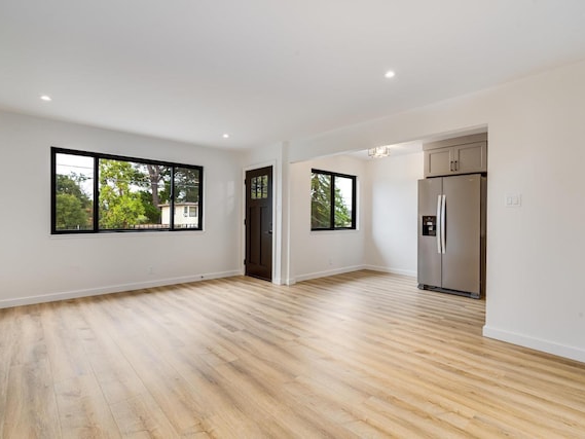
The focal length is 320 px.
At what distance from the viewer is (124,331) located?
3.33 m

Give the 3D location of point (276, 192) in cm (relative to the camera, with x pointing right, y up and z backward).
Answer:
(-29, 48, -568)

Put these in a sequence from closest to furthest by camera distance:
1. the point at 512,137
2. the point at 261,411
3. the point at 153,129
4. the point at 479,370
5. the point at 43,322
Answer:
the point at 261,411 → the point at 479,370 → the point at 512,137 → the point at 43,322 → the point at 153,129

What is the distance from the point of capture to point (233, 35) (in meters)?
2.30

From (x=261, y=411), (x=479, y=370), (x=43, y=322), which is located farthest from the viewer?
(x=43, y=322)

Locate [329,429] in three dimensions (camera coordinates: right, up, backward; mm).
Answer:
(212, -1193, -1789)

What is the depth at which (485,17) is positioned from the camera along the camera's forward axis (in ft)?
6.66

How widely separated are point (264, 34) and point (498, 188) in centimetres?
259

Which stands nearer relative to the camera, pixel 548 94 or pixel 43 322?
pixel 548 94

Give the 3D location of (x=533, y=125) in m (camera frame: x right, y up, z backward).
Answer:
(2.22, 0.86, -2.85)

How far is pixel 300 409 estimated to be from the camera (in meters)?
1.99

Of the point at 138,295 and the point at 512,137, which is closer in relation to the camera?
the point at 512,137

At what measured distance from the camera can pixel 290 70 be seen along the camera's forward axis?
2816 millimetres

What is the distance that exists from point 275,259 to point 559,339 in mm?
4048

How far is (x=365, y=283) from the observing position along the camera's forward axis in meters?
5.73

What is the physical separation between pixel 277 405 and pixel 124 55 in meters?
2.90

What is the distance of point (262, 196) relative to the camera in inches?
238

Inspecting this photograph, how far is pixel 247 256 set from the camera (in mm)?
6455

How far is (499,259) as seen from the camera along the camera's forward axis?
121 inches

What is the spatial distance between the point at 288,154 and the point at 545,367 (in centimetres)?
441

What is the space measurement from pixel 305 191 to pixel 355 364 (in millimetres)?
3814

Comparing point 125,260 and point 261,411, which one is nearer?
point 261,411

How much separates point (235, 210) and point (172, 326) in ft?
10.8
